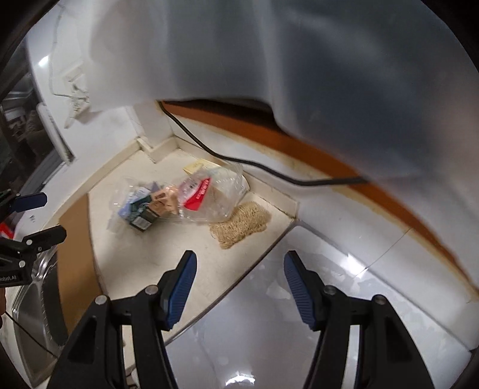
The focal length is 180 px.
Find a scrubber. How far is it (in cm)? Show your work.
Position in the image: (239, 220)
Endpoints: (234, 211), (247, 236)
Apparent span = sqrt((247 - 234)**2 + (236 - 211)**2) = 28 px
Real span ~ 4.3 cm
Distance from the camera = focal length * real span / apparent span = 180 * 4.3 / 28 = 27.6 cm
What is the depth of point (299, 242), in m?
0.268
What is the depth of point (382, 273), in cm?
19.9
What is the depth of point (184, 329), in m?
0.205
